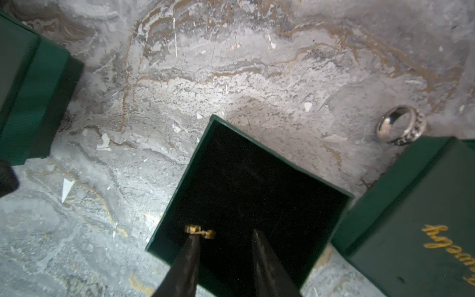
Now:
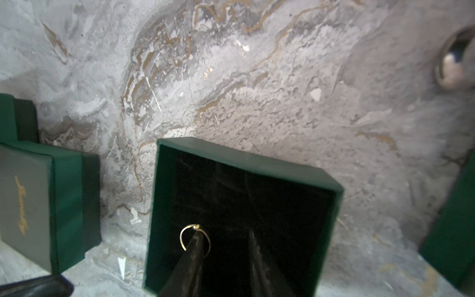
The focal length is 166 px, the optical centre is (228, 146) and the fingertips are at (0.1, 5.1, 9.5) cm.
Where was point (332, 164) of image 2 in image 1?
[299, 160]
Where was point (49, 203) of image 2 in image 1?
[12, 84]
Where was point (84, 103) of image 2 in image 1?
[87, 3]
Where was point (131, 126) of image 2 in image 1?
[138, 54]
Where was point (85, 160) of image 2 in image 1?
[70, 61]
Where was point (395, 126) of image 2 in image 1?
[345, 150]
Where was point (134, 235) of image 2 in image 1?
[96, 161]
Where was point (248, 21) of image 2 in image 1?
[283, 26]
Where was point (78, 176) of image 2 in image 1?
[56, 73]
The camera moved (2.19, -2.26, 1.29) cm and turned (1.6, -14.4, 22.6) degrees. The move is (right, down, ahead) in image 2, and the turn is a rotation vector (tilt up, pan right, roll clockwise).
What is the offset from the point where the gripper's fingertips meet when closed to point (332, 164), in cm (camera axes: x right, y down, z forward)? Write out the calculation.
Match in image 1: (299, 160)
Lens distortion: small
With the camera's turn undone = (299, 160) rotated by (-1.6, 14.4, -22.6) degrees = (355, 125)
Parallax in y = 125 − 164 = -39 px
Pixels from centre = 125 − 146 = -21 px
Depth = (focal length × move down − pixels from centre × move ahead) ÷ parallax = (166 × (-2.26) − (-21) × 1.29) ÷ (-39) = (-375.16 − (-27.09)) ÷ (-39) = -348.07 ÷ (-39) = 8.9 cm
Right of the camera = (x − centre x) × depth ÷ focal length = (332 − 228) × 8.9 ÷ 166 = 5.6 cm
Down from the camera = (y − centre y) × depth ÷ focal length = (164 − 146) × 8.9 ÷ 166 = 1.0 cm
From the fingertips = (right, down, depth) − fingertips = (5.6, 1.0, 8.9) − (0.1, 5.1, 9.5) = (5.5, -4.1, -0.6) cm
Would closing now pinch that exact spot? no
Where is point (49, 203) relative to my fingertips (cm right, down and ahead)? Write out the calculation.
Match in image 1: (12, 84)
Lens distortion: small
With the camera's turn undone = (12, 84) rotated by (-1.6, 14.4, -22.6) degrees = (94, 163)
Parallax in x = 94 − 49 = 45 px
Pixels from centre = 94 − 228 = -134 px
Depth = (focal length × move right − pixels from centre × move ahead) ÷ parallax = (166 × 2.19 − (-134) × 1.29) ÷ 45 = (363.54 − (-172.86)) ÷ 45 = 536.4 ÷ 45 = 11.9 cm
Right of the camera ≈ -12.8 cm
Down from the camera ≈ 3.8 cm
From the fingertips = (right, down, depth) − fingertips = (-12.8, 3.8, 11.9) − (0.1, 5.1, 9.5) = (-12.9, -1.3, 2.4) cm
Would closing now pinch that exact spot? no
